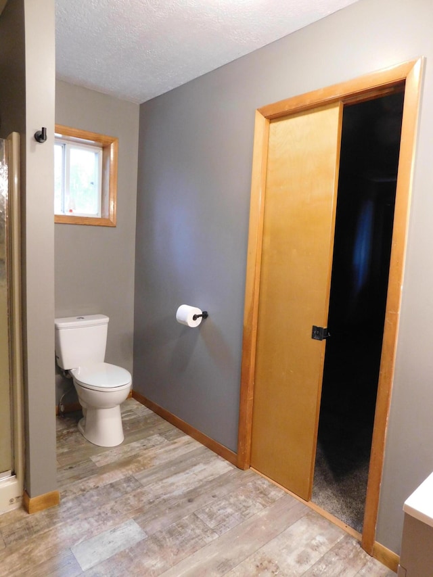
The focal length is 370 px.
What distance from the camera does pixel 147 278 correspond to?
309 cm

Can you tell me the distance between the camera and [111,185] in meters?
3.02

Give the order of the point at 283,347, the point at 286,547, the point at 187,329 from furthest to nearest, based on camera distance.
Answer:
the point at 187,329
the point at 283,347
the point at 286,547

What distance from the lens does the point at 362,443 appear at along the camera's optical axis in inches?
107

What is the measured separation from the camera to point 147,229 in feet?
10.0

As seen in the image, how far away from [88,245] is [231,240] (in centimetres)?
130

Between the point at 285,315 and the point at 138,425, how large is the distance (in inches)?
61.2

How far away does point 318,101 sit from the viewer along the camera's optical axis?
181 cm

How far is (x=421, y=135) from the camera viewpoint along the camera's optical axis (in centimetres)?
148

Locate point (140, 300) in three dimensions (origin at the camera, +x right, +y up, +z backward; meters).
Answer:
(-0.65, -0.10, -3.20)

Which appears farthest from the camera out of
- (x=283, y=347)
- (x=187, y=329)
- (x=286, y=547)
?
(x=187, y=329)

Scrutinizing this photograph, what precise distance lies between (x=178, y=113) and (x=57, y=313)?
175 centimetres

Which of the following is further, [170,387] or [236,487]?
[170,387]

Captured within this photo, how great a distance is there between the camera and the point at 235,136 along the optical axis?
7.42 ft

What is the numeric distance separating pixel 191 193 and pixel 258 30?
3.38 feet

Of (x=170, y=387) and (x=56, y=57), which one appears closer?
(x=56, y=57)

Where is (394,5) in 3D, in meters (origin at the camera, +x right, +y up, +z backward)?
(0.74, 1.18, -1.54)

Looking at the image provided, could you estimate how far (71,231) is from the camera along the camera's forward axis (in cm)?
287

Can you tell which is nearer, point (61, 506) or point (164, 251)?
point (61, 506)

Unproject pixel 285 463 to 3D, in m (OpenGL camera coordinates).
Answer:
(0.39, -1.00, -2.12)

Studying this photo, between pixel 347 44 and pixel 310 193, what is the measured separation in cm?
67

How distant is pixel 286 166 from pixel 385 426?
4.50 feet

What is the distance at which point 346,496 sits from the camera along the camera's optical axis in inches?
83.1
